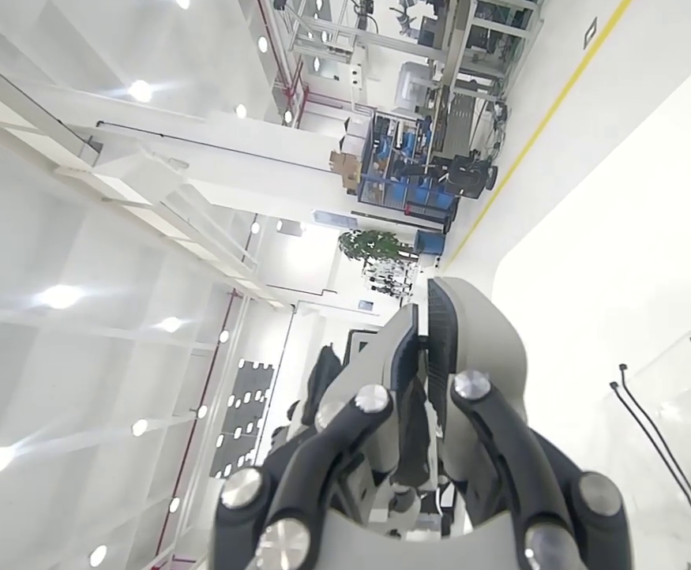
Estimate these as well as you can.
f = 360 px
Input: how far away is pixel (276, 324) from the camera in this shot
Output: Around 7.60 m.
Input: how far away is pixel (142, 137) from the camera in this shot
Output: Around 5.45 m.
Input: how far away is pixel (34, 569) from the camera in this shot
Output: Around 4.57 m.
